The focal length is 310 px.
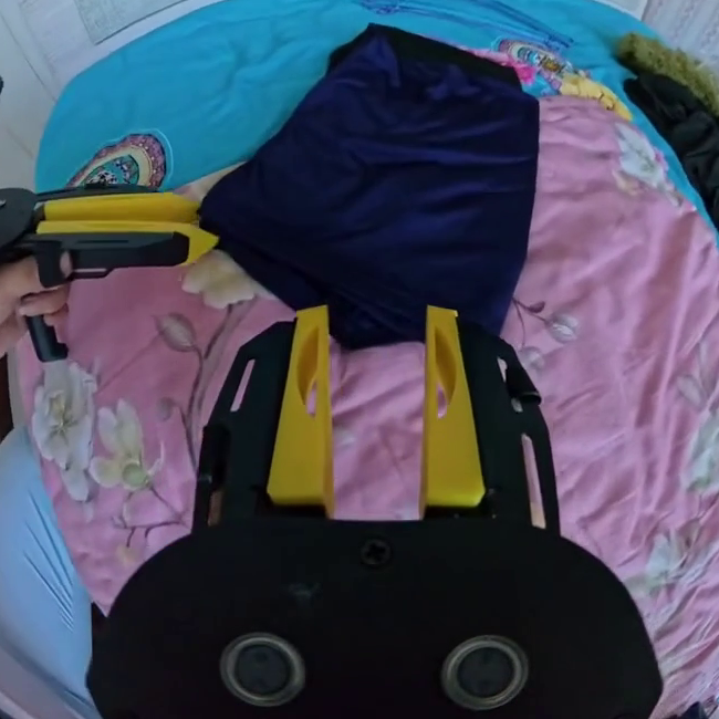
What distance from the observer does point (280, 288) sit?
0.19 meters

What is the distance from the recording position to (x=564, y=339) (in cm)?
18.8

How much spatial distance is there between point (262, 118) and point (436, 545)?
0.35 meters

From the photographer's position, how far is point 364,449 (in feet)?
0.59

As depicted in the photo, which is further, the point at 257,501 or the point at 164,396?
the point at 164,396

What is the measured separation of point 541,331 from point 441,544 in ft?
0.61

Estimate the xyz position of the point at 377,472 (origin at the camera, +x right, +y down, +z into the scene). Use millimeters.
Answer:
(10, 67, 177)

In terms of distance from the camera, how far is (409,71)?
223 mm

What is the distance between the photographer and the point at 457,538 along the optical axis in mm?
50

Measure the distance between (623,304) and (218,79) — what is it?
19.23 inches

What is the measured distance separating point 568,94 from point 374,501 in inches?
20.13

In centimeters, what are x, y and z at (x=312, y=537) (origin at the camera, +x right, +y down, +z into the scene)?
(-0.9, 3.2, 5.2)

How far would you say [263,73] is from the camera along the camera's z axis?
0.814ft

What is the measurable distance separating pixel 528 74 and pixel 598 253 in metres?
0.30

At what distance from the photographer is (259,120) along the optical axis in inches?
9.34

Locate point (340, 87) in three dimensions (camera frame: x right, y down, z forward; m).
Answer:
(-0.022, -0.255, 0.219)

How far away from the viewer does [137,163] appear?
23.0 centimetres

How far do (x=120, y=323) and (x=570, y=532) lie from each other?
0.35 m

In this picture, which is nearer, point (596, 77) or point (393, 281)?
point (393, 281)

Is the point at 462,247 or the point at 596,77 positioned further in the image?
the point at 596,77

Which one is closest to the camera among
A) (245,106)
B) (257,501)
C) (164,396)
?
(257,501)

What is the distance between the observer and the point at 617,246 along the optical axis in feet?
0.65

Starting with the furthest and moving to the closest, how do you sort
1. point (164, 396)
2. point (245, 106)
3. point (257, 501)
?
point (245, 106) → point (164, 396) → point (257, 501)
